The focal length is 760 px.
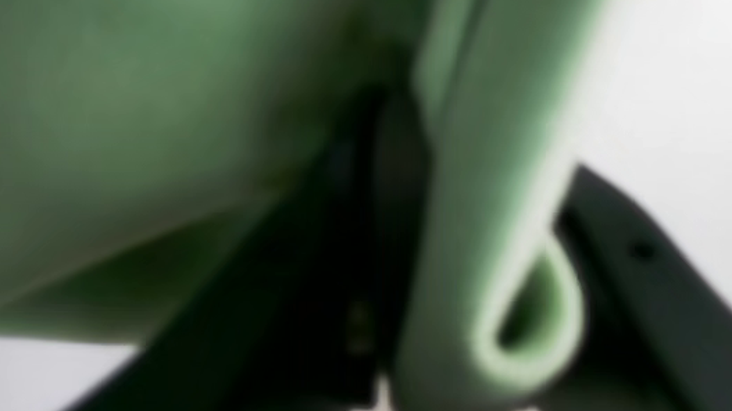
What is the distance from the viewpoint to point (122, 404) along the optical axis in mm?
64

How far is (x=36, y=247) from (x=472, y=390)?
83mm

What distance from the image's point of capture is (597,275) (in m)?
0.08

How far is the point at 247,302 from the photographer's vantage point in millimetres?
76

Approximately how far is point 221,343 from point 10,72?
0.07 metres

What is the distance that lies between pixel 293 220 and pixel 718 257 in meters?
0.10

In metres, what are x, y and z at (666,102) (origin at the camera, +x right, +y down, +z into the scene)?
(0.058, -0.020, 0.141)

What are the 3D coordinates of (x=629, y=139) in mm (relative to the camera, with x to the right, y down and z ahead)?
(52, -13, 143)

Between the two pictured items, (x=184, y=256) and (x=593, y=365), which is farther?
(x=184, y=256)

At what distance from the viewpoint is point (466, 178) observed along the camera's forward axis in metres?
0.09

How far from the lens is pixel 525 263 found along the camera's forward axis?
0.08 metres

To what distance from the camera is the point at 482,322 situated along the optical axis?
3.19 inches

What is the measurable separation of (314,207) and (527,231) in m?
0.03

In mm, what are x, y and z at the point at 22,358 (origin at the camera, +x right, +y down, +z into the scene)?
(-65, 29, 157)

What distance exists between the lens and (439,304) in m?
0.08

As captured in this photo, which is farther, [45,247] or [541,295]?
[45,247]

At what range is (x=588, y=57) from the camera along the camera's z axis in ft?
0.28

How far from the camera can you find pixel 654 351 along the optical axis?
6.5 cm

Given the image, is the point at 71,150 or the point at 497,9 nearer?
the point at 497,9

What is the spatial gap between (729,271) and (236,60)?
4.11 inches

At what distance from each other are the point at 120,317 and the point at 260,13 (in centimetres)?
5.8
